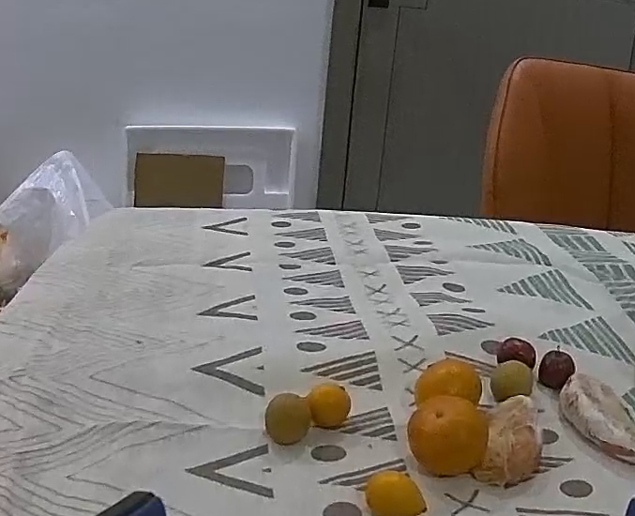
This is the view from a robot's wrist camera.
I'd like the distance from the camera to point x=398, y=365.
17.1 inches
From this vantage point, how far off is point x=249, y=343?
17.5 inches
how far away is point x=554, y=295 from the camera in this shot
21.5 inches
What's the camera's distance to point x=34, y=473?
12.8 inches
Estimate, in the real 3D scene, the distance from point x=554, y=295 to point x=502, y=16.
56.7 inches
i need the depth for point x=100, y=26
68.6 inches
